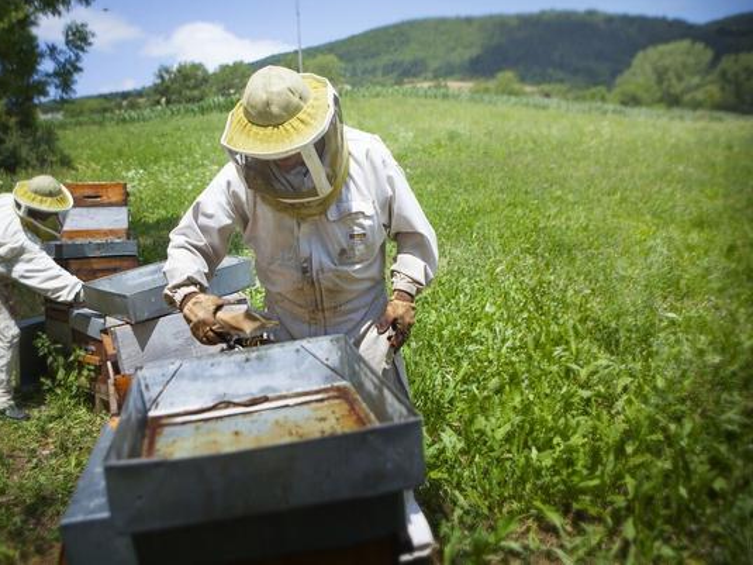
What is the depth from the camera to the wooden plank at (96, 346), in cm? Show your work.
Edge pixels: (72, 330), (115, 357)
True size across the view ≈ 37.9 cm
Apparent size = √((115 - 72)² + (357 - 330)²) = 51 px
Focal length ≈ 610 px
Distance from the camera = focal length × true size / apparent size = 610 × 37.9 / 51 = 453.3 cm
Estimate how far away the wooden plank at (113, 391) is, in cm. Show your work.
Edge pixels: (111, 361), (114, 415)
True size across the view ≈ 33.5 cm
Apparent size = √((114 - 111)² + (415 - 361)²) = 54 px
Distance from the camera = focal length × true size / apparent size = 610 × 33.5 / 54 = 378.4 cm
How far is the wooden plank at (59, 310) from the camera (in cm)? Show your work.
Edge pixels: (44, 306), (72, 306)
True size across the view ≈ 23.2 cm
Apparent size = 72 - 44 = 28 px
Distance from the camera = focal length × true size / apparent size = 610 × 23.2 / 28 = 505.4 cm
